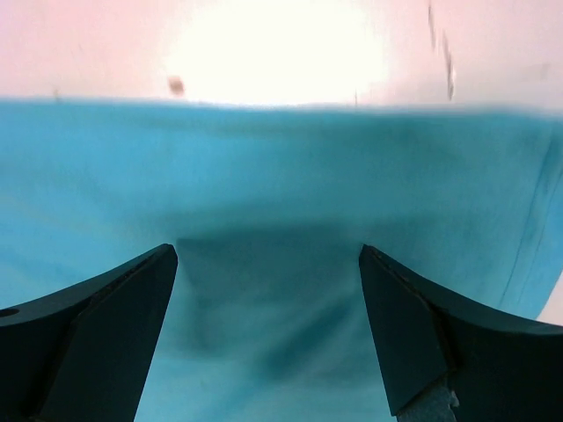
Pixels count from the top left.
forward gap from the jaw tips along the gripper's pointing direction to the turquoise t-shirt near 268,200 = 21mm
